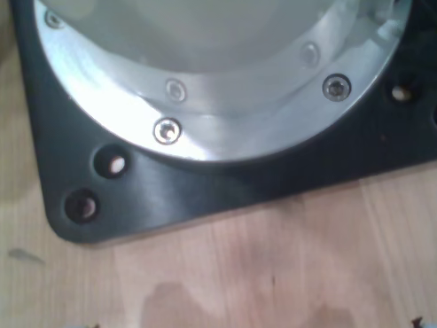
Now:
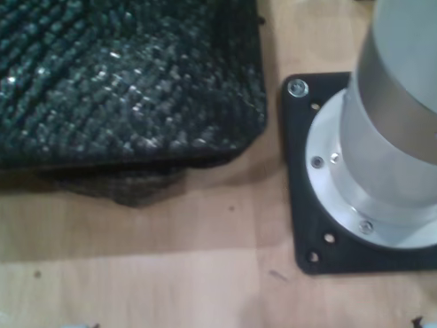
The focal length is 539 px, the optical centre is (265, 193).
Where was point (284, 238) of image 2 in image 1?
[31, 182]
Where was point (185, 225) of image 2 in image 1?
out of view
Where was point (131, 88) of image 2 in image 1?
out of view
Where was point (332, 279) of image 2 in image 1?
[131, 243]
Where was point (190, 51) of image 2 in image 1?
out of view
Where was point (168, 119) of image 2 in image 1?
out of view
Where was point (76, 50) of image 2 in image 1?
out of view
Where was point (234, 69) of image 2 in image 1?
out of view
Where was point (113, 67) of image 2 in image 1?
out of view
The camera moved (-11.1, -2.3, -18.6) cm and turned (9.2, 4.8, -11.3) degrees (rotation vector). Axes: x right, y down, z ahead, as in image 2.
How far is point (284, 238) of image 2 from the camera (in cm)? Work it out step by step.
Match in image 1: (31, 182)
Lens distortion: small
Without the rotation = (31, 182) rotated by (-9.2, -4.8, 11.3) degrees = (-27, 217)
Shift in x = -27 − 284 = -311 px
Pixels from centre = -27 − 265 = -292 px
Depth = (focal length × move right − pixels from centre × move ahead) ÷ shift = (539 × (-11.1) − (-292) × (-18.6)) ÷ (-311) = (-5982.9 − 5431.2) ÷ (-311) = -11414.1 ÷ (-311) = 36.7 cm
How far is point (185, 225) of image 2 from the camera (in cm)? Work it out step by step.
Match in image 1: out of view, so can't triangulate
Estimated depth ≈ 36.6 cm
